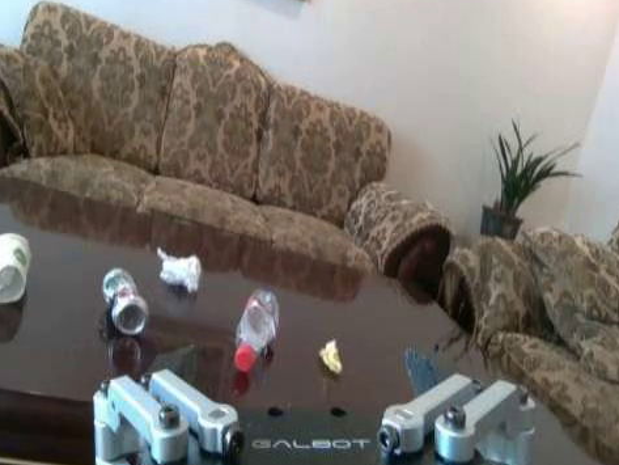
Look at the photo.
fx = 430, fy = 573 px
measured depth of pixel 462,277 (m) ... 1.9
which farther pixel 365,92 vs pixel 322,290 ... pixel 365,92
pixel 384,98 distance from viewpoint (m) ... 2.9
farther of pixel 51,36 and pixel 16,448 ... pixel 51,36
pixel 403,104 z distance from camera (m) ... 2.9
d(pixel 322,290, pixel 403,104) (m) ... 1.9
